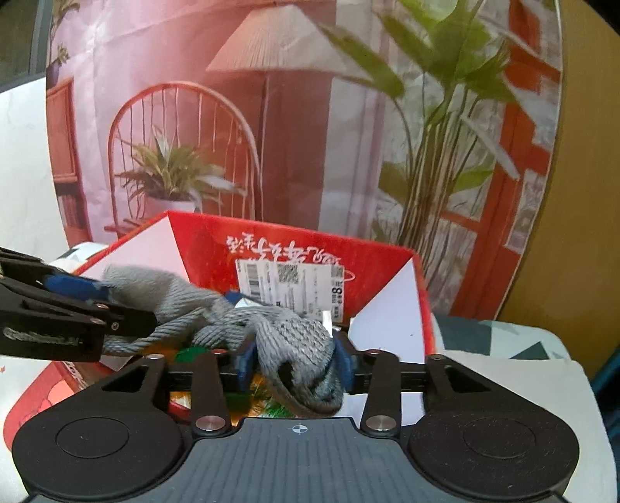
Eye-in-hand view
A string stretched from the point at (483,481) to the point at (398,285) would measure 0.261 meters.
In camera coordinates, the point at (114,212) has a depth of 0.644 meters.
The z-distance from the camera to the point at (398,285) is 0.284 meters.
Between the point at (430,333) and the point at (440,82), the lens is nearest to the point at (430,333).
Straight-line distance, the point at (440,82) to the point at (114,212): 0.782 meters.
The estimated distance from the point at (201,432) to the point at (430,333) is 0.176 meters.
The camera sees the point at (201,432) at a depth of 0.053 meters.
